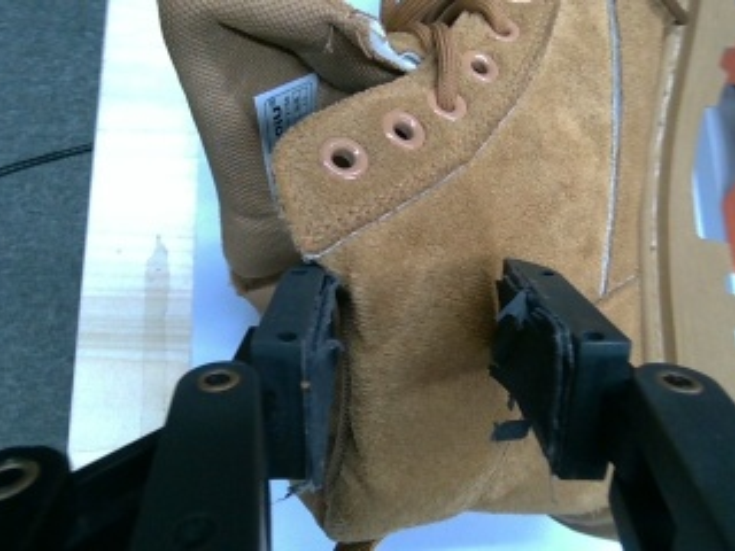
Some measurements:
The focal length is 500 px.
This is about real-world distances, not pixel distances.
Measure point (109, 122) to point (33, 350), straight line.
roughly 0.655 meters

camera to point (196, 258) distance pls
roughly 0.211 meters

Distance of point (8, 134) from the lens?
roughly 0.792 meters

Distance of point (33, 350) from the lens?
roughly 0.736 meters

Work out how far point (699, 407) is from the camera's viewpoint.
roughly 0.064 meters

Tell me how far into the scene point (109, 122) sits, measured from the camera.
roughly 0.230 meters

